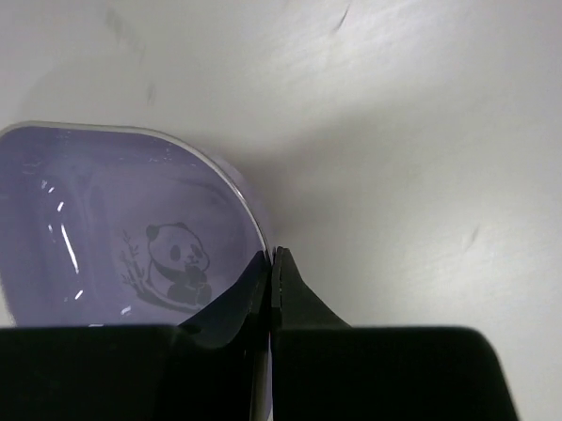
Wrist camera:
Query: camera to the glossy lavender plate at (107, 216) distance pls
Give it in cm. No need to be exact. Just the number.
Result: 19
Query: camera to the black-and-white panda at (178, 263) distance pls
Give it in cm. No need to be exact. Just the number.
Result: 19
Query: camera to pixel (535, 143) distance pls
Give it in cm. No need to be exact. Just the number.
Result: 16
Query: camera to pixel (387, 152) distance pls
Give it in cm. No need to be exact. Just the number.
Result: 16
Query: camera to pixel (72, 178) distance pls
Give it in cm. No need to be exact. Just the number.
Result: 18
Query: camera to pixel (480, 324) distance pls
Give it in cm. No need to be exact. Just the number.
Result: 18
